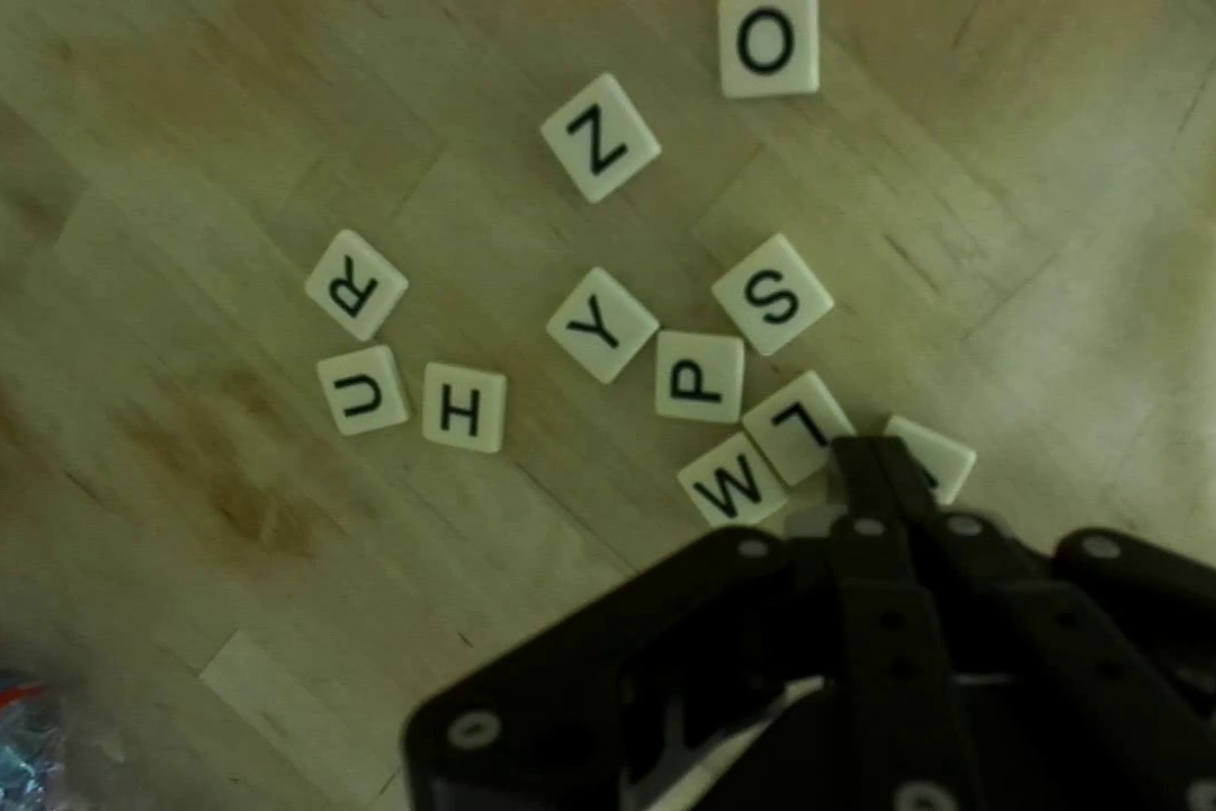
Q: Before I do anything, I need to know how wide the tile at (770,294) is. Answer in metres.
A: 0.018 metres
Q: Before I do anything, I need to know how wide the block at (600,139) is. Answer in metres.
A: 0.019 metres
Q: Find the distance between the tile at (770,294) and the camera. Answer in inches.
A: 6.6 inches
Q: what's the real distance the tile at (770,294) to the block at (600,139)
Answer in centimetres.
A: 4.7 centimetres
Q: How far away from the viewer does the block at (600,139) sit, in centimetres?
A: 16.7 centimetres
